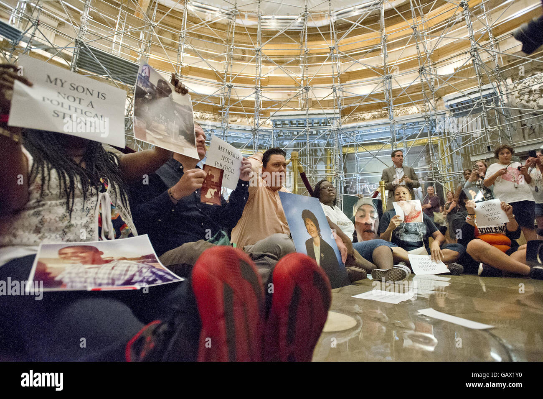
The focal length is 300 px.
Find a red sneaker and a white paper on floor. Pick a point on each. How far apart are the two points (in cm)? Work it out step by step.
Red sneaker: pixel (228, 305), depth ≈ 71.8 cm
White paper on floor: pixel (454, 319), depth ≈ 115.2 cm
Difference across the image ≈ 83.0 cm
Depth difference = 115.2 − 71.8 = 43.4 cm
Distance = √(difference across the image² + depth difference²) = √(83.0² + 43.4²) = 93.7 cm
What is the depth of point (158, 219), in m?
1.08
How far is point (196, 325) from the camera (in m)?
0.69
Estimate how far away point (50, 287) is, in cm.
65.8
